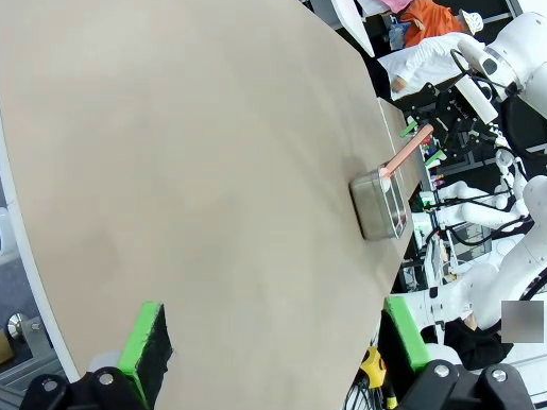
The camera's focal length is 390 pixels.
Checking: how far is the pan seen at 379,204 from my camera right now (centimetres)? 59.0
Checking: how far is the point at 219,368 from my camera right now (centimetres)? 24.5
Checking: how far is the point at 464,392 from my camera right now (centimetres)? 9.2
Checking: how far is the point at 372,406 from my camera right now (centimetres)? 89.5
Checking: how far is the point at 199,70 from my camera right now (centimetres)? 31.7
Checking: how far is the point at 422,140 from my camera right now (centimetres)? 63.3
